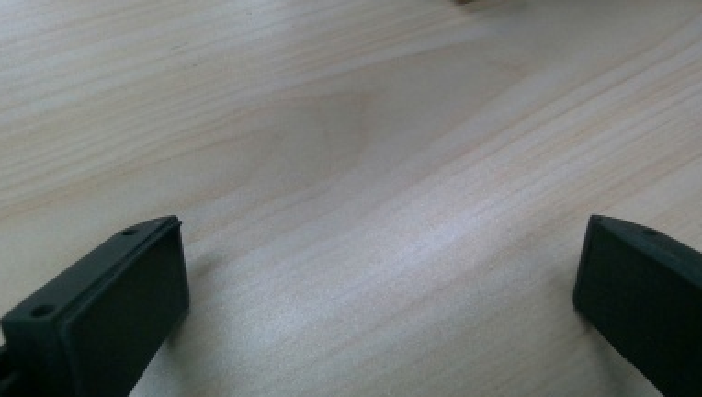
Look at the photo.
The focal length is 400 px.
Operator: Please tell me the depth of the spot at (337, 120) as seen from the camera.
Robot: About 0.122 meters.
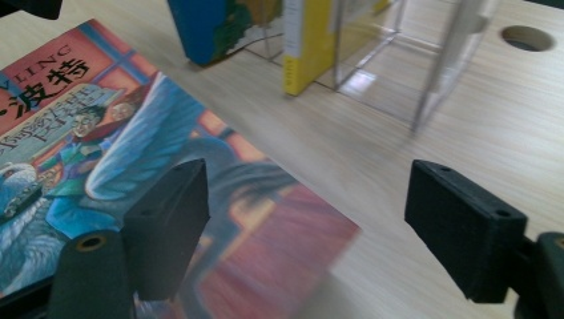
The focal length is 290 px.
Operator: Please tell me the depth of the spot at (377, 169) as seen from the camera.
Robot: About 0.211 meters.
